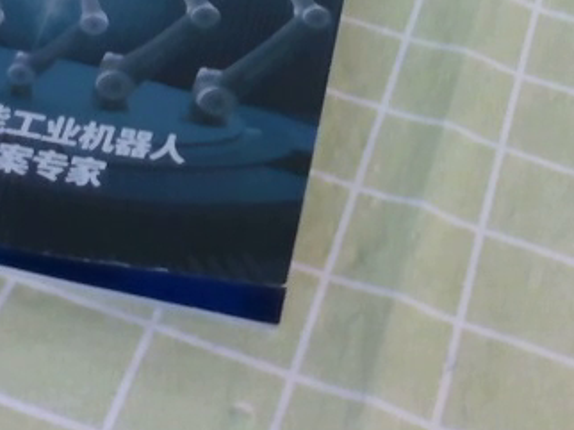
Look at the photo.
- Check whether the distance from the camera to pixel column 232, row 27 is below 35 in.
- yep
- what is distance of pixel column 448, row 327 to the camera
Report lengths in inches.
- approx. 14.8 in
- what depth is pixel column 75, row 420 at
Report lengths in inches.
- approx. 13.1 in
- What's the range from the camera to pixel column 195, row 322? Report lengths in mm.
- approx. 358 mm
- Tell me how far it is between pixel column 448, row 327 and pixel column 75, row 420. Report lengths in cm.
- approx. 13.0 cm
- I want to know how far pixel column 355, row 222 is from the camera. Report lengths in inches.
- approx. 15.4 in
